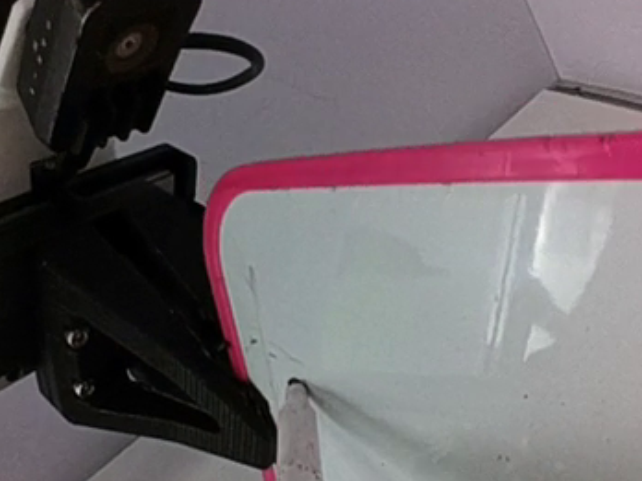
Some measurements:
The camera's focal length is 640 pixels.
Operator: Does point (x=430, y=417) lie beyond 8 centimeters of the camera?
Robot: yes
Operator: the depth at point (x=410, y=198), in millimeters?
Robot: 95 millimeters.
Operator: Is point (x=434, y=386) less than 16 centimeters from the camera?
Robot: yes
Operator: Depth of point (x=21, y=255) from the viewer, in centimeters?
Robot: It's about 15.8 centimeters away.
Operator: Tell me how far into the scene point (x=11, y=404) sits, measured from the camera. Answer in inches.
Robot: About 20.8 inches from the camera.
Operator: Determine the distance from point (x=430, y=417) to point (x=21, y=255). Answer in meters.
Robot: They're about 0.114 meters apart.
